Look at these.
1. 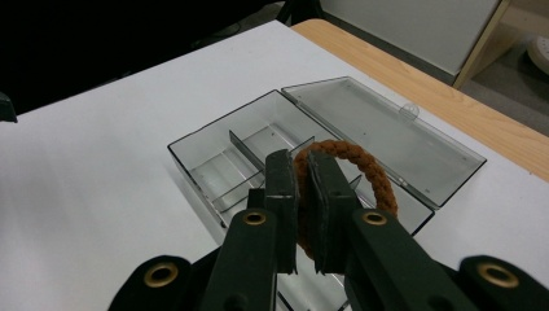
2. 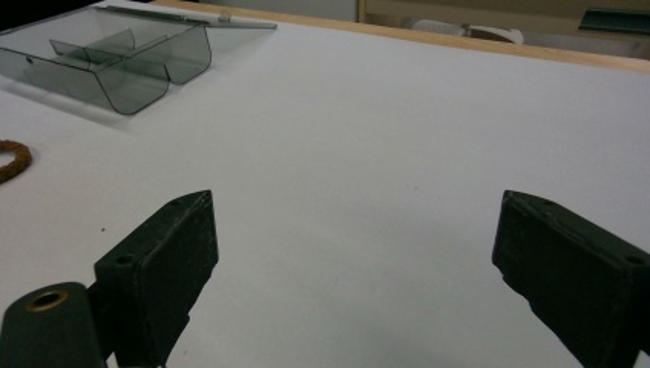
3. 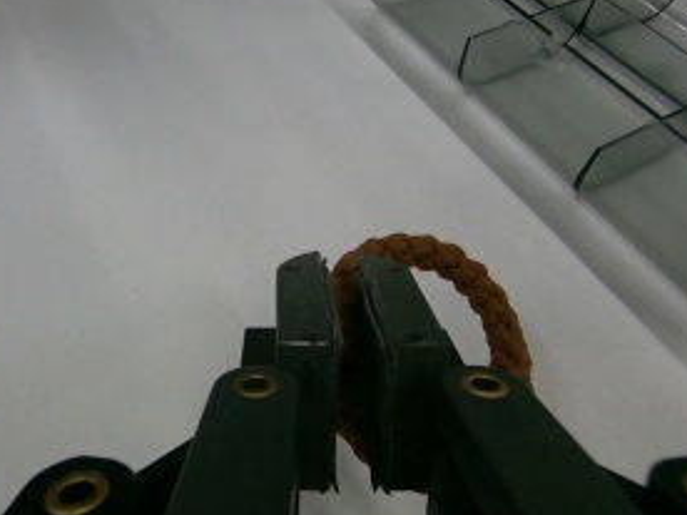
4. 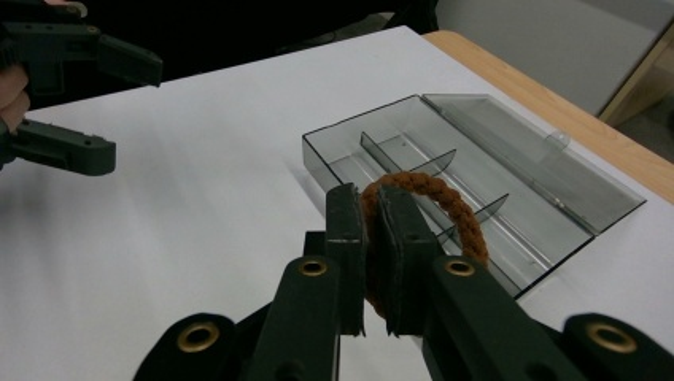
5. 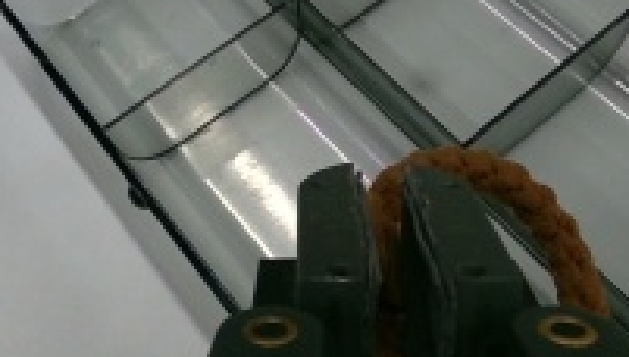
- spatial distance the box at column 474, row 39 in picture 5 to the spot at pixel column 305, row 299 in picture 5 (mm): 130
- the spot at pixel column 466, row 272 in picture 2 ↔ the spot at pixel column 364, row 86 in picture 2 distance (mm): 200
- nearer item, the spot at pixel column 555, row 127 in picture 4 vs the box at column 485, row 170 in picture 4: box at column 485, row 170 in picture 4
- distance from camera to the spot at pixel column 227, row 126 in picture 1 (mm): 271
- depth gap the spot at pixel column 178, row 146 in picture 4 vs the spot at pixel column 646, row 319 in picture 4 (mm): 88
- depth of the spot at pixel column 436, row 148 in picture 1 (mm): 284
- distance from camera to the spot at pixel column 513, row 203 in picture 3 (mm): 181
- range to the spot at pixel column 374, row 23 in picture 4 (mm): 1915
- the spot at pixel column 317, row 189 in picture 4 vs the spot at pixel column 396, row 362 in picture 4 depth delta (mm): 88
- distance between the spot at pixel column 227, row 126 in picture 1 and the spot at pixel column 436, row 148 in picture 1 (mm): 212
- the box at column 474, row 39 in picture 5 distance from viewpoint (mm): 187
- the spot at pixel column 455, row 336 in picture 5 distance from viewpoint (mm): 73
